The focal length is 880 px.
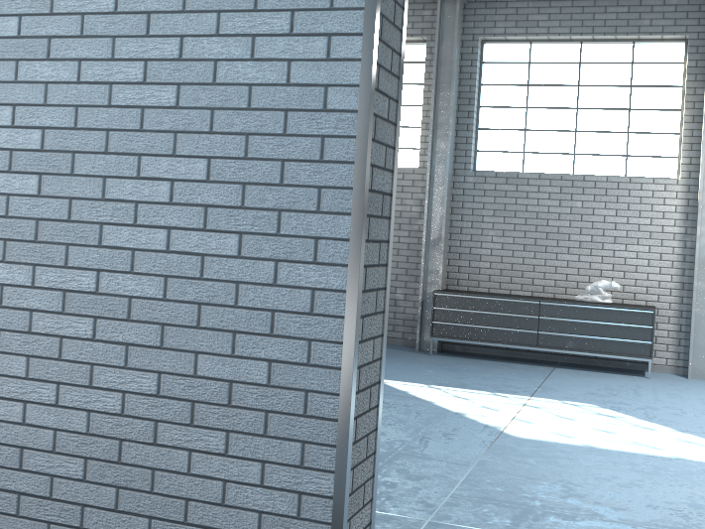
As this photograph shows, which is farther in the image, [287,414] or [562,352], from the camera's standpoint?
[562,352]

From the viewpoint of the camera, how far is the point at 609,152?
9.41 metres

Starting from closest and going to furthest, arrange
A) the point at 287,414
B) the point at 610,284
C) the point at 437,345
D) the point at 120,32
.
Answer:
the point at 287,414, the point at 120,32, the point at 610,284, the point at 437,345

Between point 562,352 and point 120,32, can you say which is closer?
point 120,32

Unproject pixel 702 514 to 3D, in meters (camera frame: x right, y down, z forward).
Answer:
(1.69, 1.20, 4.26)

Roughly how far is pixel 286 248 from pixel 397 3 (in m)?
0.81

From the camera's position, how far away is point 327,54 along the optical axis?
2.46 m

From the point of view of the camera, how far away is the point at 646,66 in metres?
9.26

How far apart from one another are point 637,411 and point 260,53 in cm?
527

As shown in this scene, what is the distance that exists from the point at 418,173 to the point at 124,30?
24.2ft

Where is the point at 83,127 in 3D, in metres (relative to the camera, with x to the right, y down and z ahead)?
(-0.83, -0.42, 2.73)

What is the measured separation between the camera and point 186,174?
103 inches

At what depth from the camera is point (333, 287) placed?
2.47 meters

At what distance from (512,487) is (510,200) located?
5432 millimetres

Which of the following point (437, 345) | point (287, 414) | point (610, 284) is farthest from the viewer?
point (437, 345)

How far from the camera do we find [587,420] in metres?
6.38

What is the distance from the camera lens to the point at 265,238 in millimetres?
2534

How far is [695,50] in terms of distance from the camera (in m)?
8.92

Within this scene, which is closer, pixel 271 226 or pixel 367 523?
pixel 271 226

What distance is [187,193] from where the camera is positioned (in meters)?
2.61

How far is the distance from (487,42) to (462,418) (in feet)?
16.8

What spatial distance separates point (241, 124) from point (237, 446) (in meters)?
0.93

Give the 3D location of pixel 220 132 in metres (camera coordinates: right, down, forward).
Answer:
(-0.39, -0.39, 2.58)
